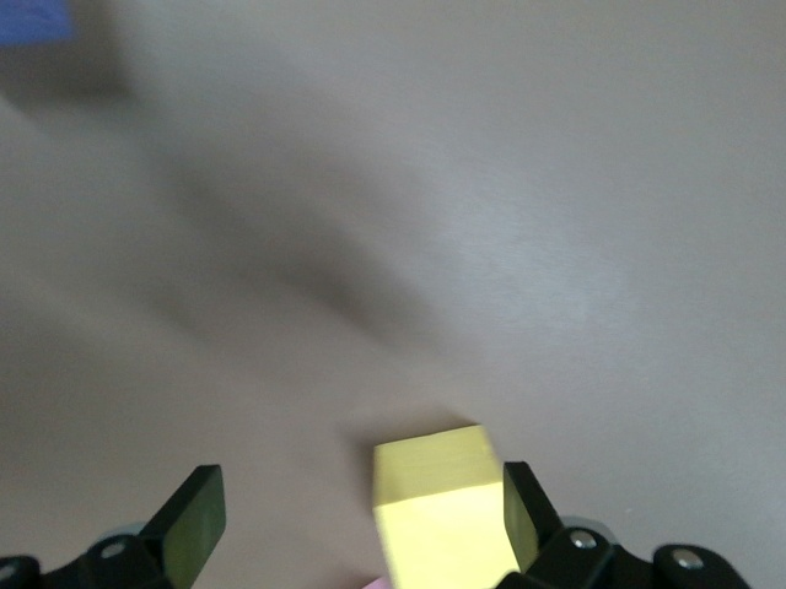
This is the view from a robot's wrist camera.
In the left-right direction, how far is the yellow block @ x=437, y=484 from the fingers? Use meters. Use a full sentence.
The TCP must translate sideways to align with the yellow block @ x=437, y=484, by 0.032 m right.
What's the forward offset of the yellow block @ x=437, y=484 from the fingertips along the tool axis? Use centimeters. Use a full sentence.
Ignoring sideways offset, the yellow block @ x=437, y=484 is ahead of the fingertips along the gripper's pointing direction by 6.2 cm.
